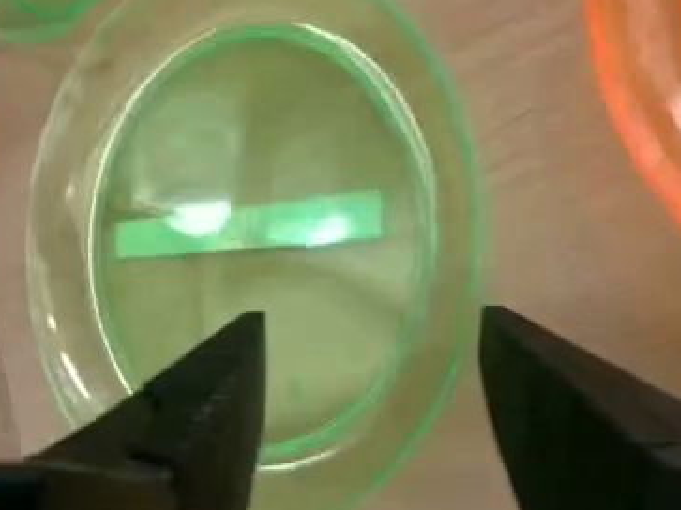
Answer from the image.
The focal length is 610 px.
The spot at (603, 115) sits 13 centimeters from the camera.
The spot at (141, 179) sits 20 centimeters from the camera.
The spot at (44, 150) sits 22 centimeters from the camera.
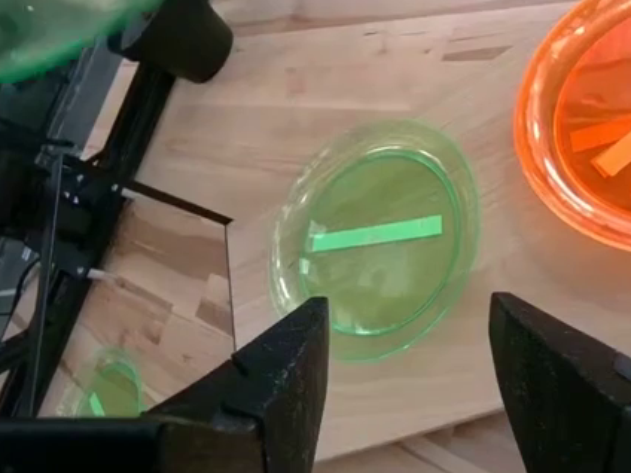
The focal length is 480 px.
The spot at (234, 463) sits 5 centimeters from the camera.
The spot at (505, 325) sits 9 centimeters from the camera.
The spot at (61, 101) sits 358 centimeters from the camera.
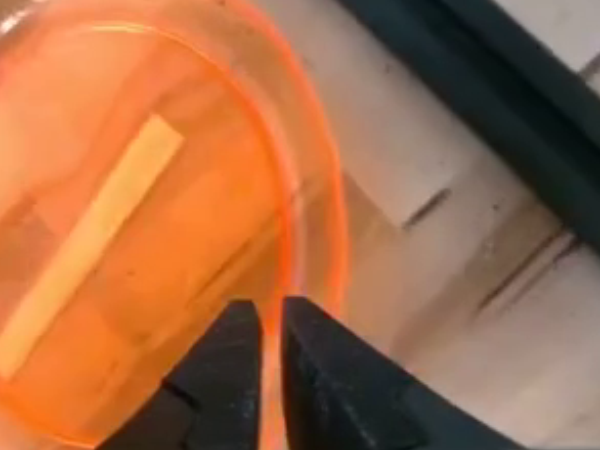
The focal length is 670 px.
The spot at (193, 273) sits 18 centimeters from the camera.
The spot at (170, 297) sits 18 centimeters from the camera.
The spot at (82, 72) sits 18 centimeters from the camera.
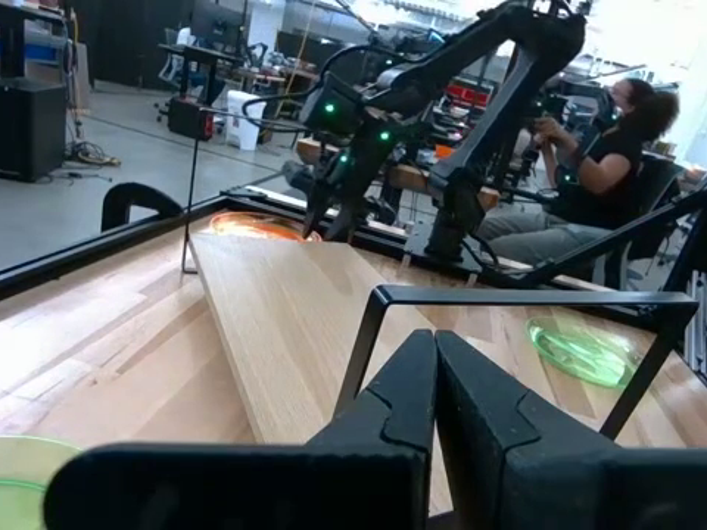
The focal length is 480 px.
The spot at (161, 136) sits 485 centimeters from the camera.
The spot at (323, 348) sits 38 centimeters from the camera.
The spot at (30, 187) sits 293 centimeters from the camera.
